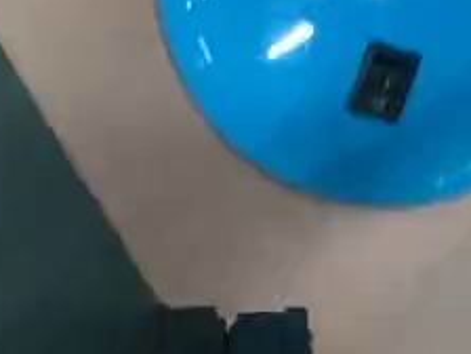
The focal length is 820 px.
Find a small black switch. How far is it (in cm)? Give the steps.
Location: (383, 83)
Opposite edges: (372, 117), (394, 49)
Span in pixels = sqrt((394 - 372)^2 + (117 - 49)^2) = 71 px
True span ≈ 1.9 cm
Distance from the camera = focal length * true span / span in pixels = 820 * 1.9 / 71 = 21.9 cm
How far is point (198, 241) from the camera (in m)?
0.242
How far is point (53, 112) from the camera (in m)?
0.239
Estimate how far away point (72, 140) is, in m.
0.239
